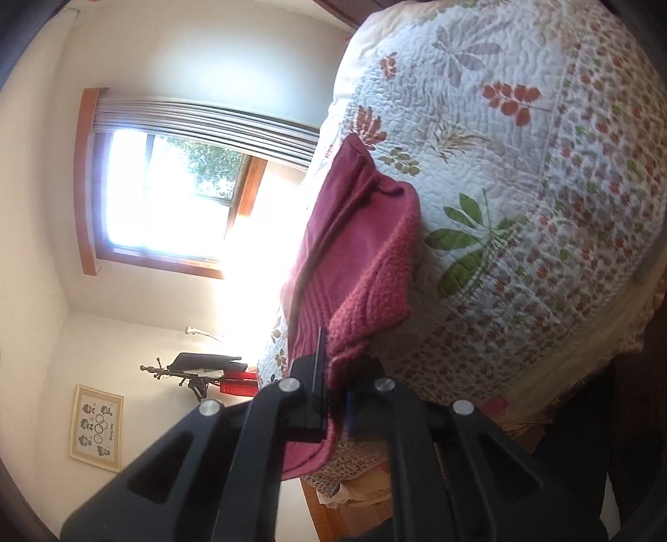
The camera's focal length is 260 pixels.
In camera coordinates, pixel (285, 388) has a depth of 8 cm.
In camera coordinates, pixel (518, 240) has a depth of 24 cm.
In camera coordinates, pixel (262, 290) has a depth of 277 cm.
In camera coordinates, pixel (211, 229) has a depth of 238 cm.
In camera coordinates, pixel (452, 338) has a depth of 30 cm.
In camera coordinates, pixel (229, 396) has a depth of 240 cm.
